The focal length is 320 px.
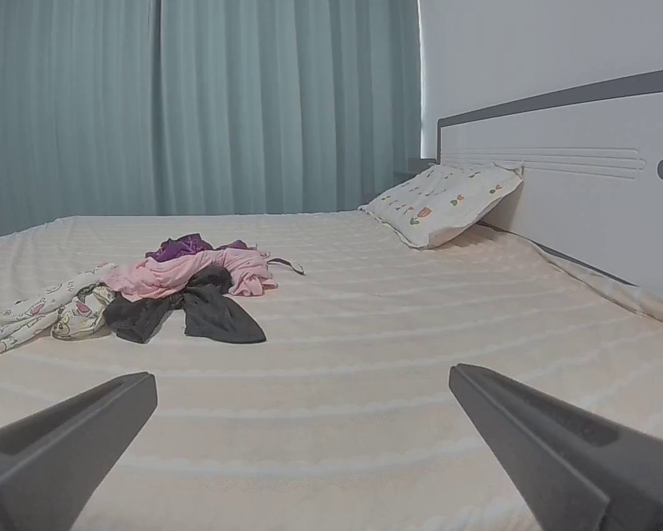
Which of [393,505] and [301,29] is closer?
[393,505]

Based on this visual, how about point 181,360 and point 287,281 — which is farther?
point 287,281

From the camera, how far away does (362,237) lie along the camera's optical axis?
1.080 meters

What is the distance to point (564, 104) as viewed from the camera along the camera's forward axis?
0.691 metres

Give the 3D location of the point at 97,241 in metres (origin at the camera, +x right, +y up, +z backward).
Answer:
(-0.844, 0.064, -0.996)

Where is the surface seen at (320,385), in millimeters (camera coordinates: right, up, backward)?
(-12, -152, -407)

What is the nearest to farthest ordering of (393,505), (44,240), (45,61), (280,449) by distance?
(393,505) < (280,449) < (44,240) < (45,61)

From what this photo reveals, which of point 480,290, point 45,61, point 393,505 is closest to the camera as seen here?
point 393,505

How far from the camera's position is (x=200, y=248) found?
76.0 centimetres

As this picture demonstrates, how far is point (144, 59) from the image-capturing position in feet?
4.875

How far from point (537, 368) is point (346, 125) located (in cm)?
167.9

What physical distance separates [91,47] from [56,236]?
4.470 feet

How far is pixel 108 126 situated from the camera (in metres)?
1.591

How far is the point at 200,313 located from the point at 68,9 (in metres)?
2.379

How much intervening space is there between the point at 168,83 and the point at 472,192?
173.2cm

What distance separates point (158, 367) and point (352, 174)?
5.459ft

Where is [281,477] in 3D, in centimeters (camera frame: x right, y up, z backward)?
(-4.2, -19.8, -27.8)

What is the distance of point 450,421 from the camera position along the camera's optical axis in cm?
34.3

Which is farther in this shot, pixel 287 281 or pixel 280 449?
pixel 287 281

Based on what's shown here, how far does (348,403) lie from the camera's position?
1.236ft

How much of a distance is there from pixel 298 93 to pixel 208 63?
22.35 inches

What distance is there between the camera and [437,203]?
3.327 ft

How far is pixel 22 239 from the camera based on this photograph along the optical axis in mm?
951
